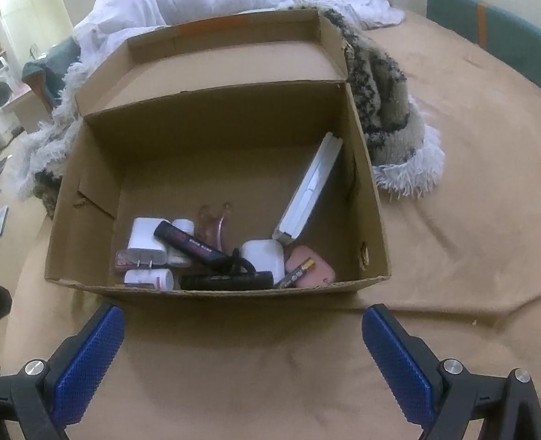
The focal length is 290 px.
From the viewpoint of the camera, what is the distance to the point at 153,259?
26.8 cm

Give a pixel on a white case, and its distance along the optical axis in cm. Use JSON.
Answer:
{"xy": [264, 254], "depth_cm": 26.9}

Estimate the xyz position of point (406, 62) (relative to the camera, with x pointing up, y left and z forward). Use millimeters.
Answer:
(407, -363, 610)

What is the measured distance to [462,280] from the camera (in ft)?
0.811

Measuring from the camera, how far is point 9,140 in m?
1.785

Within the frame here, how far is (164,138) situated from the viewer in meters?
0.302

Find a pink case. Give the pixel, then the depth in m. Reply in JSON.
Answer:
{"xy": [315, 270], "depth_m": 0.259}

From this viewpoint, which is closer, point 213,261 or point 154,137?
point 213,261

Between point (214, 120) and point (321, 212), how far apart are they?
148 mm

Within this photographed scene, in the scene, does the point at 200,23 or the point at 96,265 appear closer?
the point at 96,265

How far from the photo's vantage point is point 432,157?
31.4 centimetres

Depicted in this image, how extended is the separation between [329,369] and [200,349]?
0.115 metres

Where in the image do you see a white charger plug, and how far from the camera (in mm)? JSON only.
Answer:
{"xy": [146, 241], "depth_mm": 262}

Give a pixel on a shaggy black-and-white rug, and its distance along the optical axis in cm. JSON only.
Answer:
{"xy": [387, 102], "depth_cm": 35.4}

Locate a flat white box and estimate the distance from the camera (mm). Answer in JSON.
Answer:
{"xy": [311, 189], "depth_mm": 265}

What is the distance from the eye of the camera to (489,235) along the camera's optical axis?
27.4 centimetres

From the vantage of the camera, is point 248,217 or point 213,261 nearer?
point 213,261

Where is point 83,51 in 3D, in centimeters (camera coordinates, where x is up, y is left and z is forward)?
(37.2, 39.4, 44.3)

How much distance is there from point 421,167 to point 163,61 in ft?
1.198

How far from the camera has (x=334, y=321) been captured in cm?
24.3

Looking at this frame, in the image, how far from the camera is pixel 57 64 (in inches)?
16.29

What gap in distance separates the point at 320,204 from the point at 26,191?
0.438 m

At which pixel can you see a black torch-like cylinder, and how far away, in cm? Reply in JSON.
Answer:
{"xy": [229, 281], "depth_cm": 24.2}
